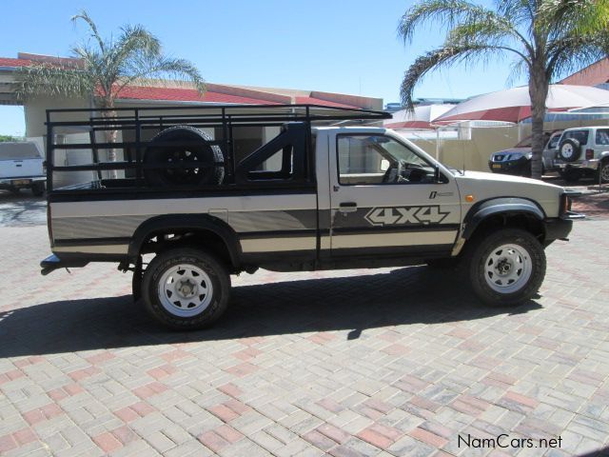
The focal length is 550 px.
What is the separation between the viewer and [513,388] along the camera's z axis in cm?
372

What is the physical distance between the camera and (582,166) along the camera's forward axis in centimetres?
1747

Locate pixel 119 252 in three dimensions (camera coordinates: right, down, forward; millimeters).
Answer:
(-1691, 222, 5012)

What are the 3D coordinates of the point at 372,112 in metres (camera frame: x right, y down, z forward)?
(0.69, -1.17, 5.55)

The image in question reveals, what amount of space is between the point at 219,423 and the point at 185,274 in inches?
77.3

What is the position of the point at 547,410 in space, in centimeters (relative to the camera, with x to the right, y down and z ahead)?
(151, 113, 341)

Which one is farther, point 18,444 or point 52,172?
point 52,172

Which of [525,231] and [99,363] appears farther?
[525,231]

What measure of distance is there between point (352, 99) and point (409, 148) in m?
21.3

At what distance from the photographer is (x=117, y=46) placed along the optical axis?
15.8 meters

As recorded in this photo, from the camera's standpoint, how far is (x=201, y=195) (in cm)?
498

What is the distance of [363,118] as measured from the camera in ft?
18.2

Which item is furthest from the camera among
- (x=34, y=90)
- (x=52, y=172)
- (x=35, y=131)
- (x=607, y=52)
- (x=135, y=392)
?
(x=35, y=131)

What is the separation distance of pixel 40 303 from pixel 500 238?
518 centimetres

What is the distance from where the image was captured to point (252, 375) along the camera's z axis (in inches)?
162

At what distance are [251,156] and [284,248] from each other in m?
0.92

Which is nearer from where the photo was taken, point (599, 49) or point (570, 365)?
point (570, 365)

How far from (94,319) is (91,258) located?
952mm

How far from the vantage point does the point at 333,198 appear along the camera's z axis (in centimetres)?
515

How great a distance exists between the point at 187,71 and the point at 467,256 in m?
13.6

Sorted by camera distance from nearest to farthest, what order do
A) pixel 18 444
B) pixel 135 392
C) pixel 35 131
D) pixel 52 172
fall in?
pixel 18 444 < pixel 135 392 < pixel 52 172 < pixel 35 131

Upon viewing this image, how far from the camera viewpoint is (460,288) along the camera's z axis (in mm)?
6336

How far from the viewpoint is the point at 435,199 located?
17.3 feet
